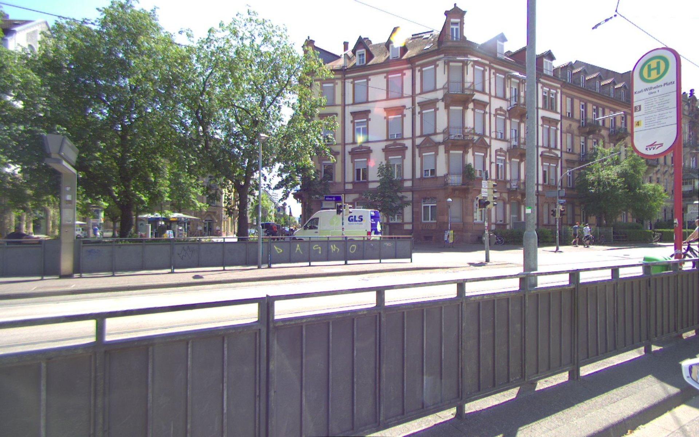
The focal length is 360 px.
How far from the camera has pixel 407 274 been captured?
1060cm

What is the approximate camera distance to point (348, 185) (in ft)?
112

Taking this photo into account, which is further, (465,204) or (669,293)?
(465,204)

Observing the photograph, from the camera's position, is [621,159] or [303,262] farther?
[621,159]

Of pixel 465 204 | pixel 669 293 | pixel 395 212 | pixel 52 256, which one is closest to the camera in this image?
pixel 669 293

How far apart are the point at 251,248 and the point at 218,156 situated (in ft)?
26.1

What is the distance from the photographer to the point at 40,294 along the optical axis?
7.34 metres

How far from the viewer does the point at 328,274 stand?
10470 mm

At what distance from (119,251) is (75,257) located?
3.17 ft

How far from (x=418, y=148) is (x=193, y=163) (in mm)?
19071

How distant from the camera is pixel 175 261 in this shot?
10420 millimetres

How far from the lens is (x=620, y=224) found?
135 ft

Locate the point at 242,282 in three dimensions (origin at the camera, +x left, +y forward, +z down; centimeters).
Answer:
(278, 906, 149)

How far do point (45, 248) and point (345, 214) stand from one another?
48.3 ft

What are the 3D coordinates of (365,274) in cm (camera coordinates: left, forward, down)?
(-39, 1066, 151)

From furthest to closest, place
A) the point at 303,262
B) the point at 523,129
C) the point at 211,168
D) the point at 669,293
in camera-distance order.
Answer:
the point at 211,168, the point at 303,262, the point at 669,293, the point at 523,129

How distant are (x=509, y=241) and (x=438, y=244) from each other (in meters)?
7.11

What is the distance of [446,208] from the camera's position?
26913 mm

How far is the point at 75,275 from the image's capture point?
8986mm

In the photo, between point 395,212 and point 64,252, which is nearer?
point 64,252

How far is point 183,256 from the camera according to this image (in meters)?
10.5

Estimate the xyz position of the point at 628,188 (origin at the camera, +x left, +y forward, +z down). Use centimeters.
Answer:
(-2539, 3288, -286)

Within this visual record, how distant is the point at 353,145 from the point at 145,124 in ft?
67.9
